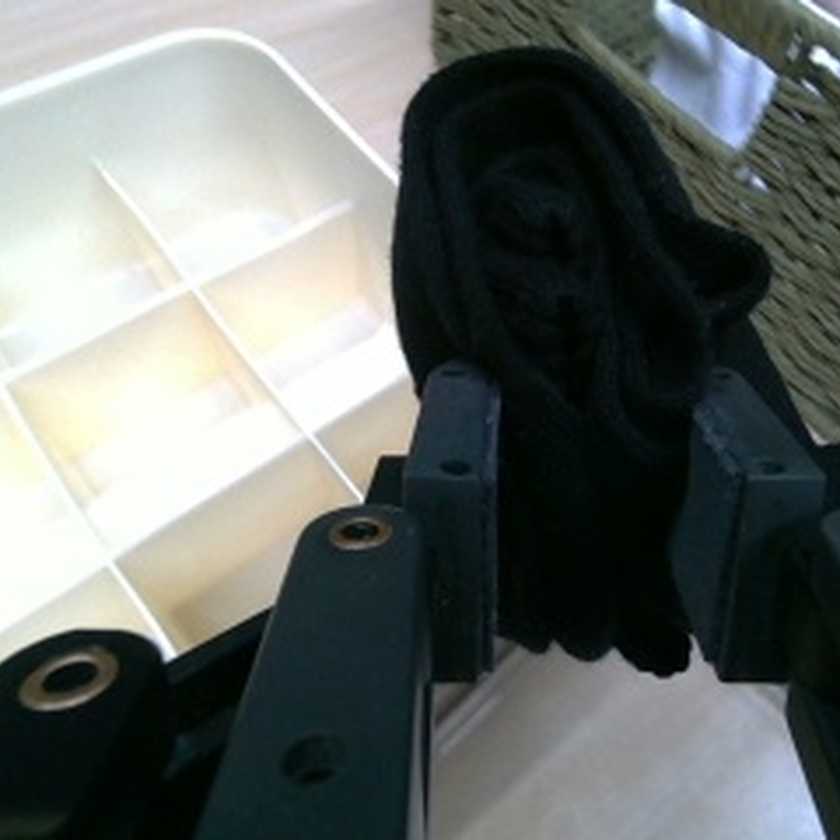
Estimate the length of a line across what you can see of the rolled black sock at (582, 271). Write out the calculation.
Actual size: about 7.9 cm
Opposite edges: (582, 61), (582, 659)
Apparent size = 659 - 61 = 598 px
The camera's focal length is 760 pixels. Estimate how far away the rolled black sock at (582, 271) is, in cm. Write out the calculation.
Distance from the camera = focal length * actual size / apparent size = 760 * 7.9 / 598 = 10.0 cm
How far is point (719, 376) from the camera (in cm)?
10.0
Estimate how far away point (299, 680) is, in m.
0.056
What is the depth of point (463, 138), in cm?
9.9
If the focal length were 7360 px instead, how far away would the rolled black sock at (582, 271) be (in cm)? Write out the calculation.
Distance from the camera = focal length * actual size / apparent size = 7360 * 7.9 / 598 = 97.2 cm
